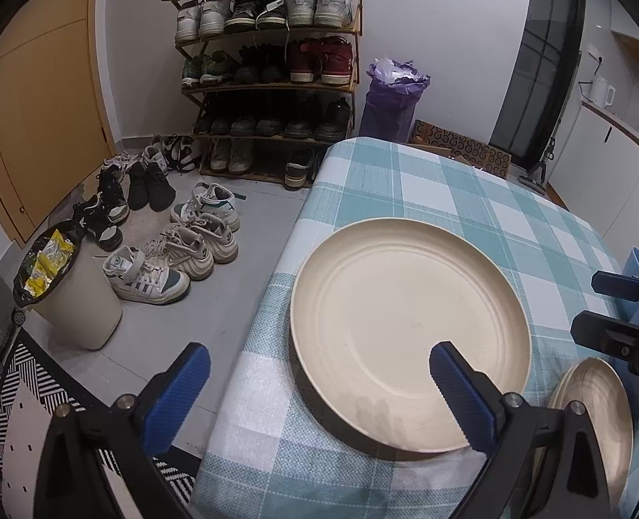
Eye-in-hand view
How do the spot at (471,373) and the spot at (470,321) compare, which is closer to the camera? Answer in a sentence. The spot at (471,373) is closer.
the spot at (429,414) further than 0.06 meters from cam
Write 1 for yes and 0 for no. 1
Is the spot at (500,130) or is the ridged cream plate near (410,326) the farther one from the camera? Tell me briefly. the spot at (500,130)
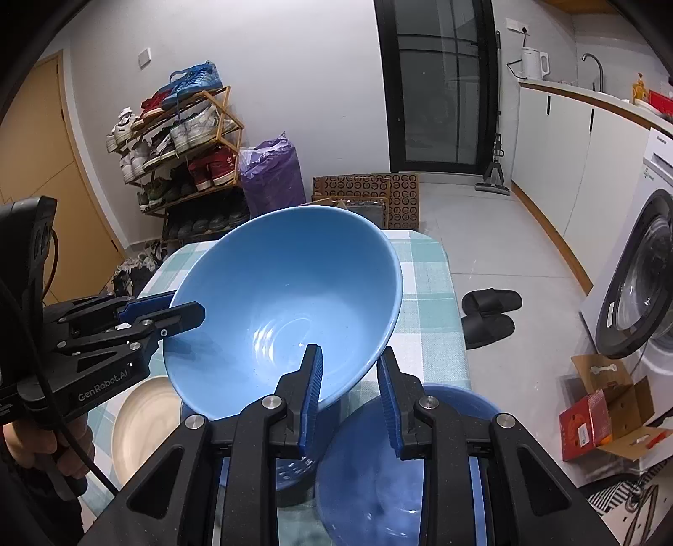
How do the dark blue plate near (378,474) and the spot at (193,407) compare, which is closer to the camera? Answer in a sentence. The spot at (193,407) is closer.
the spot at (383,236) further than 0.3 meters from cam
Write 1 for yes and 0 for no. 0
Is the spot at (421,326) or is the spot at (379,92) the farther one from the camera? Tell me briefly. the spot at (379,92)
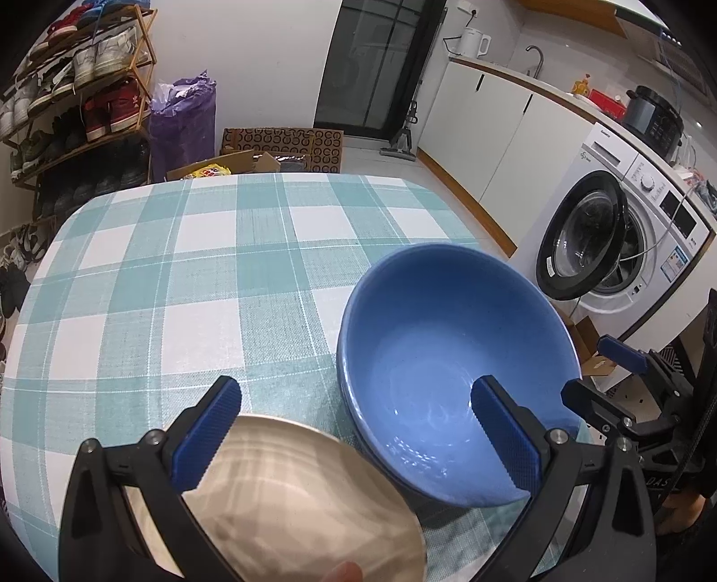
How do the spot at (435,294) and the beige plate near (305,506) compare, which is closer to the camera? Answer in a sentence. The beige plate near (305,506) is closer.
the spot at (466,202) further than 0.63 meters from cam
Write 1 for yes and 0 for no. 1
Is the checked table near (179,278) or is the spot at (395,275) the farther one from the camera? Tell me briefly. the checked table near (179,278)
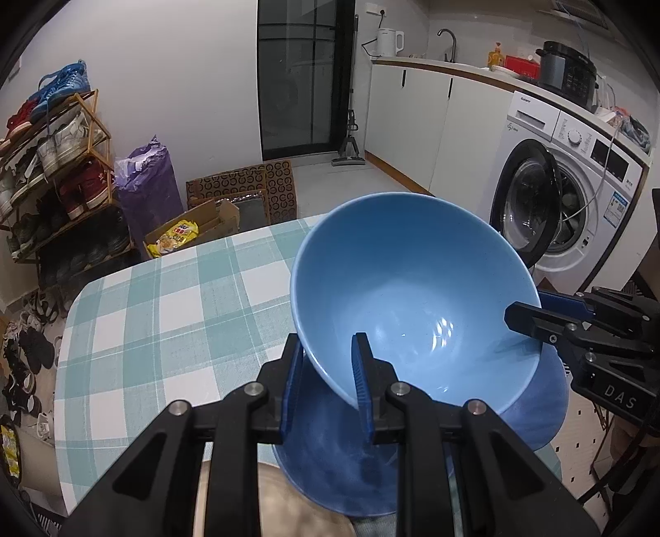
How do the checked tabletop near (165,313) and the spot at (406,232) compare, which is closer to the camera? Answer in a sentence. The spot at (406,232) is closer.
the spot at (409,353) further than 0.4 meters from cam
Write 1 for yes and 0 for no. 0
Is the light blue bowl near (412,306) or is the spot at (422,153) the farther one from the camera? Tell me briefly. the spot at (422,153)
